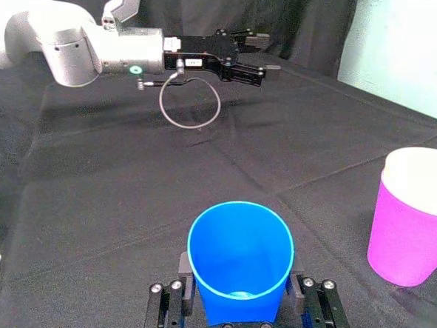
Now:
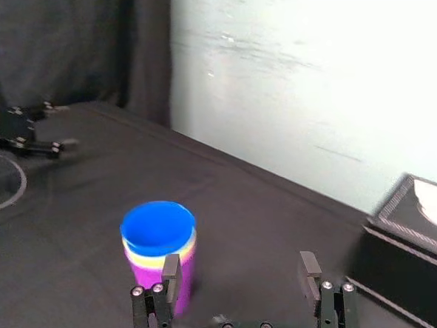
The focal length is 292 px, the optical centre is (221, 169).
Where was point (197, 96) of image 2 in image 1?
[370, 56]
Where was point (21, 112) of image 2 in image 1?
[227, 34]
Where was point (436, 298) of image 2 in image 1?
out of view
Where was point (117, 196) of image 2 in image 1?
[303, 140]
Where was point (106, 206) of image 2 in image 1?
[292, 147]
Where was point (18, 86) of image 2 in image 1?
[196, 29]
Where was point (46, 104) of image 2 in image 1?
[248, 30]
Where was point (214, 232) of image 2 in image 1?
out of view
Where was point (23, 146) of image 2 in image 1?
[231, 66]
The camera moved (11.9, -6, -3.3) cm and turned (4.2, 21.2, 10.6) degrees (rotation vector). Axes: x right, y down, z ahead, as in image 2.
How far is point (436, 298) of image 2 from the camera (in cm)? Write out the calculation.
In image 1: out of view, so can't triangulate
Depth ≈ 26.0 cm
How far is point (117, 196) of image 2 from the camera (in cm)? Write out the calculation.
In image 1: (303, 140)
Lens distortion: small
Corrected for the turn = (303, 140) rotated by (-4.2, -21.2, -10.6) degrees = (189, 158)
Parallax in x = 189 - 117 = 72 px
Pixels from centre = 189 - 221 = -32 px
Depth = (focal length × move right - pixels from centre × move ahead) / parallax = (292 × 11.9 - (-32) × (-3.3)) / 72 = (3474.8 - 105.6) / 72 = 3369.2 / 72 = 46.8 cm
